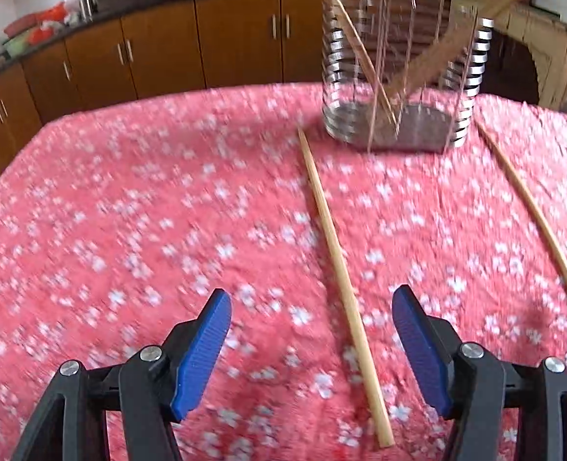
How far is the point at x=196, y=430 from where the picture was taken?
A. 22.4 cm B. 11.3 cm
B
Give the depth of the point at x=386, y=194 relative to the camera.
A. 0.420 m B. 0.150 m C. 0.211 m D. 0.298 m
C
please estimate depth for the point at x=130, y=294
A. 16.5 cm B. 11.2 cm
A
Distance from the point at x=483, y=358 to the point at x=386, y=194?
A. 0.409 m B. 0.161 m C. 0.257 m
B
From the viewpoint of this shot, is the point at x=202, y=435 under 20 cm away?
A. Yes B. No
A
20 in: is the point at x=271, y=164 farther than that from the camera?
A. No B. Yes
A
